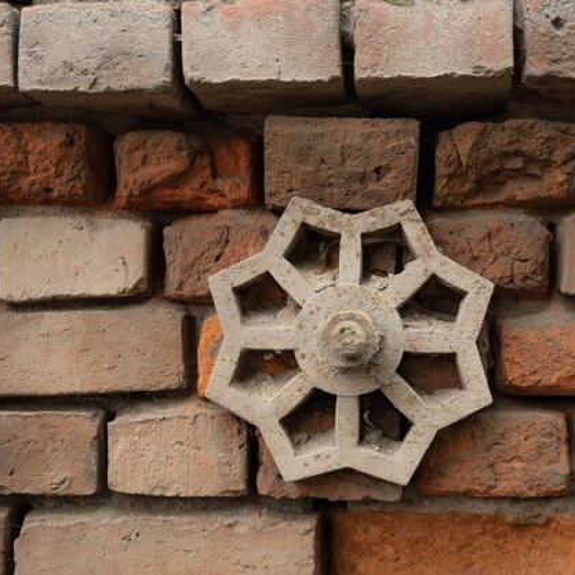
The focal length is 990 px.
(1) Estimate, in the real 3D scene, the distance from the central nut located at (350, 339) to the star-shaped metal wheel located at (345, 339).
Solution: ~0.4cm.
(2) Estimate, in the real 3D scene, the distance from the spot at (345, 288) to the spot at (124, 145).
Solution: ~22.2cm.
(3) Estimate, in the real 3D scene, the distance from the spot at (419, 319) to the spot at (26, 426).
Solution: ~33.7cm.
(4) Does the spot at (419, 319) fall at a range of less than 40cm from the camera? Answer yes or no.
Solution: No.
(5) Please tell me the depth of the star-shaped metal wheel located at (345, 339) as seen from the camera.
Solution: ~74.3cm.
